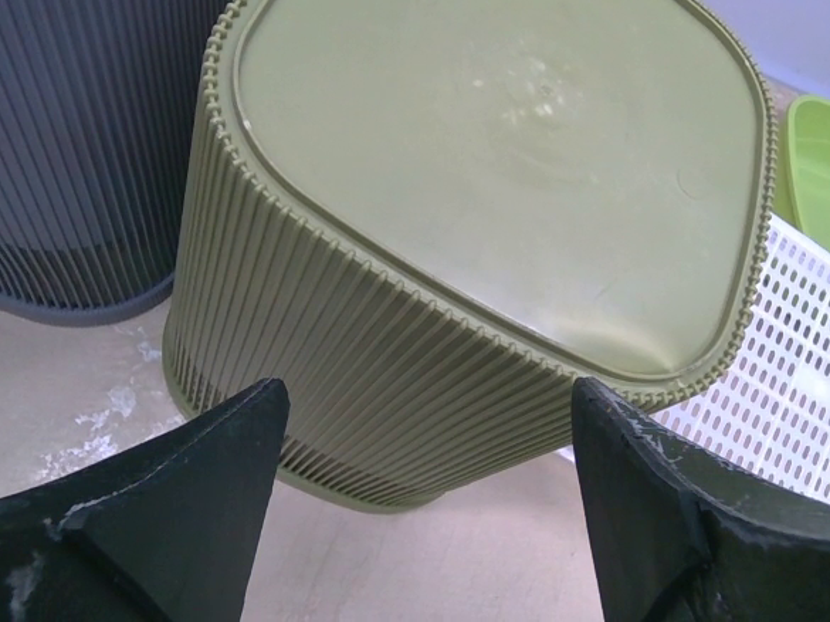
Robot self-check: advance 200 mm in gripper direction; still short of the grey bin seen at (x=30, y=43)?
=> no
Horizontally speaking, is the grey bin seen at (x=30, y=43) right of the tool tip?
=> no
